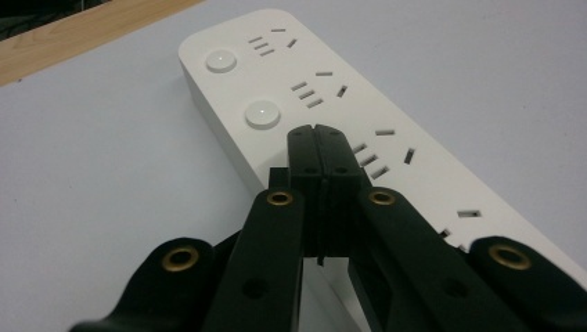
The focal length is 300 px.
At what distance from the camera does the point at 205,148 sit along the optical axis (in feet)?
0.52

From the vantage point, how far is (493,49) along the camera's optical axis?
0.20 m

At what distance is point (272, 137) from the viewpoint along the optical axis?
0.399 ft

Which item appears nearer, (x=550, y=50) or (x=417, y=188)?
(x=417, y=188)

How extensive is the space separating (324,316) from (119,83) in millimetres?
182

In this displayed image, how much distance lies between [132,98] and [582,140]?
25.1cm

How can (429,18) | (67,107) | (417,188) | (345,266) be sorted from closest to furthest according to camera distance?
(345,266), (417,188), (67,107), (429,18)

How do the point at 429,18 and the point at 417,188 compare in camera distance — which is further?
the point at 429,18

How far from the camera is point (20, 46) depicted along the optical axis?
0.25 m

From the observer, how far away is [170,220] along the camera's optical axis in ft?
0.45

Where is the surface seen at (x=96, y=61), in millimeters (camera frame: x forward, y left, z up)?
(204, 134, 71)

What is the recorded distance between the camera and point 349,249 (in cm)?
8.3

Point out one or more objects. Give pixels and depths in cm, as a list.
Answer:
- power strip (332, 104): 13.1 cm

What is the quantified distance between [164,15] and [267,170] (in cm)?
23.7

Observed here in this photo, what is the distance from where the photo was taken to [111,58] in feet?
0.67

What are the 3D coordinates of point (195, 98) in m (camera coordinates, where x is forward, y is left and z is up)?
(0.164, 0.053, 0.036)

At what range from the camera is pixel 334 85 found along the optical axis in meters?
0.14
